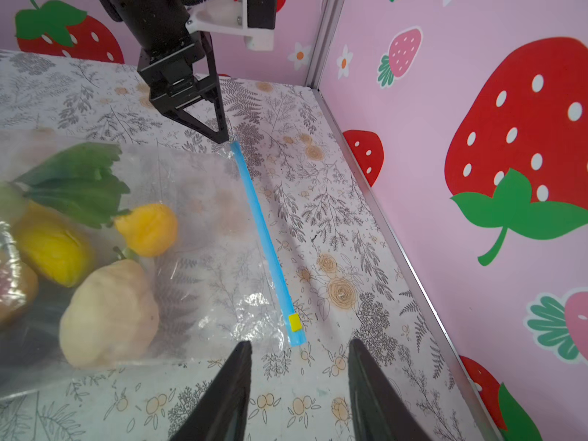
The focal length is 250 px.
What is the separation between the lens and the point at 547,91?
0.236 m

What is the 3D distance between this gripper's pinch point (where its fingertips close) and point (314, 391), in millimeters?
204

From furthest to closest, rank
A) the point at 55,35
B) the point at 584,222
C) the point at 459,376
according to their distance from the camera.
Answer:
the point at 55,35, the point at 459,376, the point at 584,222

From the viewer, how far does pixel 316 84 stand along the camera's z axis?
65.5 centimetres

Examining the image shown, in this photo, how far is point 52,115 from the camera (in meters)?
0.375

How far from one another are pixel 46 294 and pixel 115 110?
30.3 cm

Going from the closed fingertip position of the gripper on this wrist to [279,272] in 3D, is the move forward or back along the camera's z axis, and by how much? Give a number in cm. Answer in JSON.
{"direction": "forward", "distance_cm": 18.4}

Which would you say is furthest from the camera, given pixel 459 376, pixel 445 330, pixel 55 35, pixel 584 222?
pixel 55 35

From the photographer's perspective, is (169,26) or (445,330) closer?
(169,26)

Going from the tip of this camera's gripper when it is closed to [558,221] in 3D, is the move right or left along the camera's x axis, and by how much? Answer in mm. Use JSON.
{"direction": "right", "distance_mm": 258}

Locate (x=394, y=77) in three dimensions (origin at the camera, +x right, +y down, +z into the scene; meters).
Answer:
(0.174, -0.231, 0.414)

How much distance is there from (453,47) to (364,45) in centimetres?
20.6

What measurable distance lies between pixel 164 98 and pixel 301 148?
27.8 centimetres

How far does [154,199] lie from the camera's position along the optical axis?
339 mm

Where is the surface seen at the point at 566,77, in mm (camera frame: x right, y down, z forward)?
(257, -126, 222)

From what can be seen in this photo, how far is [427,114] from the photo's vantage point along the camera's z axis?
0.362 meters

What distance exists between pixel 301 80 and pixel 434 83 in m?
0.406

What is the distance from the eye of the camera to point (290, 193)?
40.5 centimetres

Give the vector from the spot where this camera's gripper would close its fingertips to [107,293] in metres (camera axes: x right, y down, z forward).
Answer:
(-0.152, 0.007, 0.109)

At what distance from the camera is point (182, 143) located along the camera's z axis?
0.407 meters

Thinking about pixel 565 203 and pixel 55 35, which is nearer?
pixel 565 203

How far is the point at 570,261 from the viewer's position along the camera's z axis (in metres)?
0.229

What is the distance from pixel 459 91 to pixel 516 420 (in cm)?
37.6

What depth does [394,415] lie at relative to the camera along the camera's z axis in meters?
0.061

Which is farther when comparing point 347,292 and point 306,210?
point 306,210

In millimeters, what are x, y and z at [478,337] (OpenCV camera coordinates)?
(236, 139, 312)

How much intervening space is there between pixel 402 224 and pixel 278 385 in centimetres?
30.1
